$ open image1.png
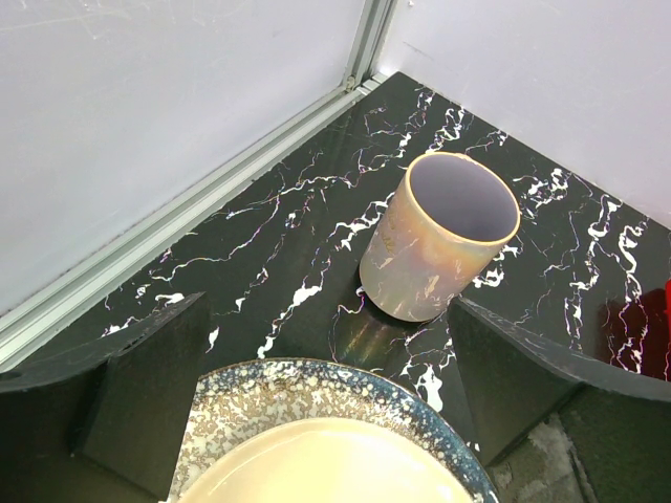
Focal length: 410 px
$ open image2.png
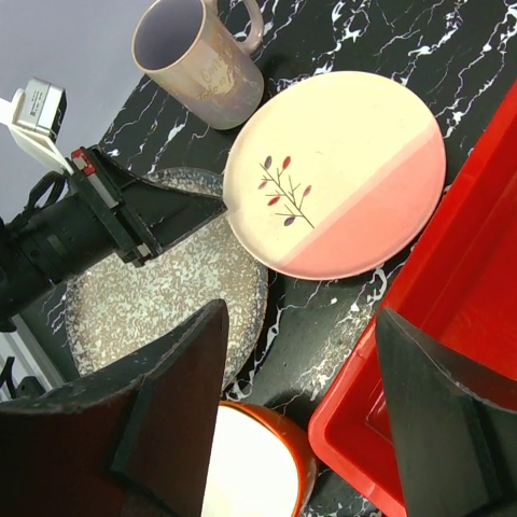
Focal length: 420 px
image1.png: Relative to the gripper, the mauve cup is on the right.
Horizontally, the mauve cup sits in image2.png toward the left.
